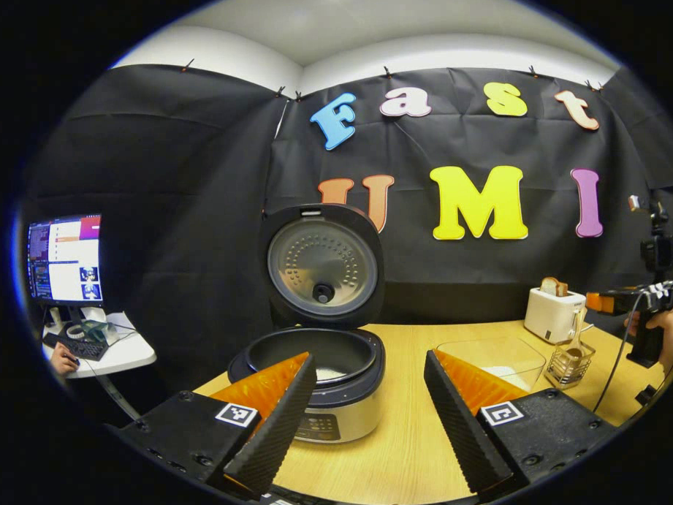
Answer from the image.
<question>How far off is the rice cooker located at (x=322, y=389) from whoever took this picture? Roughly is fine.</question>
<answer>It's 0.21 meters away.</answer>
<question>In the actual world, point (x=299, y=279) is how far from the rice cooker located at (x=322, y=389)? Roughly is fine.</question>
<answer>About 0.23 meters apart.</answer>
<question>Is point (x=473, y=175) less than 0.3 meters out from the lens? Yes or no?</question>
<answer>no</answer>
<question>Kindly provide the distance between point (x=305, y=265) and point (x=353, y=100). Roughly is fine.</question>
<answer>The distance is about 0.99 meters.</answer>
